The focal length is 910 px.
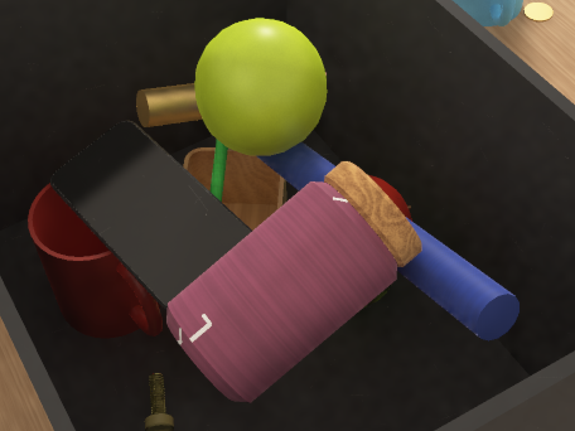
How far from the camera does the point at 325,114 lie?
2.417ft

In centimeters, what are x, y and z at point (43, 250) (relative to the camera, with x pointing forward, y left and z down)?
(58.0, 15.7, 2.2)

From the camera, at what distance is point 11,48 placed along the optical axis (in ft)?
1.978

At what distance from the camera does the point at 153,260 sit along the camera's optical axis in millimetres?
557

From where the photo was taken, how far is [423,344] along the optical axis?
641mm

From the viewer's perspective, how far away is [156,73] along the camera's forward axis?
689 mm

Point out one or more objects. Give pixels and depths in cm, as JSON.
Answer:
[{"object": "jar", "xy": [291, 282], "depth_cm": 41.5}, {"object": "bolt", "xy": [158, 416], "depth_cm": 58.8}]

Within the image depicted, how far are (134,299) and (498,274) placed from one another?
244 mm

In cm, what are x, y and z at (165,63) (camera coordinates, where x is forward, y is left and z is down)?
(68.7, 9.2, -11.4)

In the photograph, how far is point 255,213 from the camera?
28.08 inches

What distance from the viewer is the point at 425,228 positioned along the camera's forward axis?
66.8 centimetres

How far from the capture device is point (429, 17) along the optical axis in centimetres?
54.6
